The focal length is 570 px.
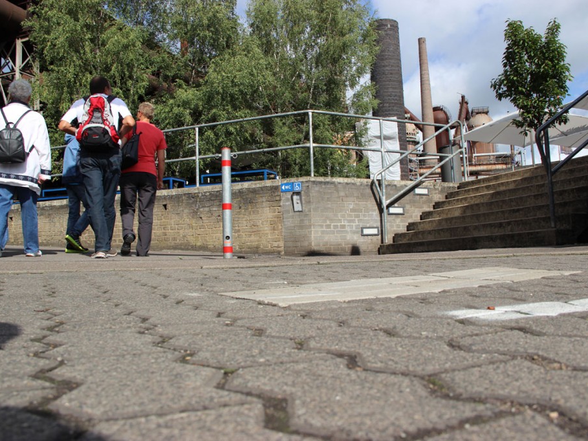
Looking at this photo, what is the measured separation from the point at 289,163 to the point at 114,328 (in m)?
12.8

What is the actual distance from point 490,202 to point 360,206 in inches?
98.7

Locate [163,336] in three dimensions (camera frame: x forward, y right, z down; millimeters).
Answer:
(2270, -518, 463)

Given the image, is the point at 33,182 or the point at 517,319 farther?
the point at 33,182

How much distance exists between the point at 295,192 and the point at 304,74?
1533cm

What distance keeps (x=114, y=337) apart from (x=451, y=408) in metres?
1.43

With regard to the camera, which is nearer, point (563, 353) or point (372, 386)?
point (372, 386)

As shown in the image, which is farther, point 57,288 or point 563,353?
point 57,288

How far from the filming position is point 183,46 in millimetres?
21877

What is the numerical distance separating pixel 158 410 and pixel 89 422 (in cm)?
15

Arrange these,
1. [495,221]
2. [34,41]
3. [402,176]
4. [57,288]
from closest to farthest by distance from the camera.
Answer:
1. [57,288]
2. [495,221]
3. [34,41]
4. [402,176]

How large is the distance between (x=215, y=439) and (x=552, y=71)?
44.4 feet

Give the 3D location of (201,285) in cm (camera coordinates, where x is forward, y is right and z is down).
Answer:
(416, -68, 48)

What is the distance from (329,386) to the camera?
1.50 meters

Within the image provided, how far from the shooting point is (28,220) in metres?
6.65

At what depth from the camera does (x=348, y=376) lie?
160 cm

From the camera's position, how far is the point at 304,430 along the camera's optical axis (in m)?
1.17

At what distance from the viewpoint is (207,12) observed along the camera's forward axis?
21.1 metres

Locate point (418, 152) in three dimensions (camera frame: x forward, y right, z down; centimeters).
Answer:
(1212, 266, -144)

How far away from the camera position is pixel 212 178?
1341 centimetres

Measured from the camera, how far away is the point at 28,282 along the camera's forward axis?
14.4 ft

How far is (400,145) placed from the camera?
25294 mm

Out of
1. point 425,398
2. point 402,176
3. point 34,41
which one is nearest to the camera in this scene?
point 425,398
